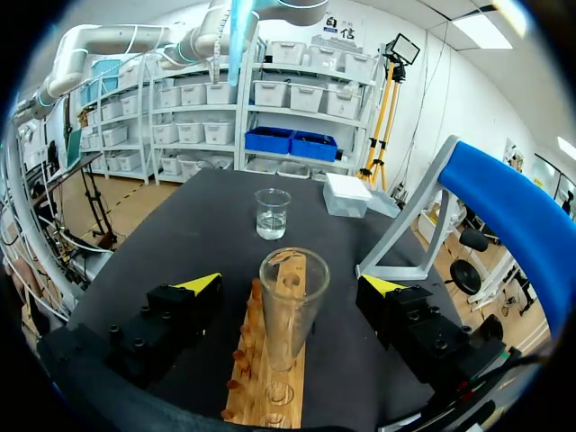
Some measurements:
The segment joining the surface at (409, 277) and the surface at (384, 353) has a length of 16.9 centimeters.
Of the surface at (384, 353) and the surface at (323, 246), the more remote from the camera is the surface at (323, 246).
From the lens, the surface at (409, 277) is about 30.3 centimeters away.
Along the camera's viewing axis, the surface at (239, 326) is 21.3 centimeters out.
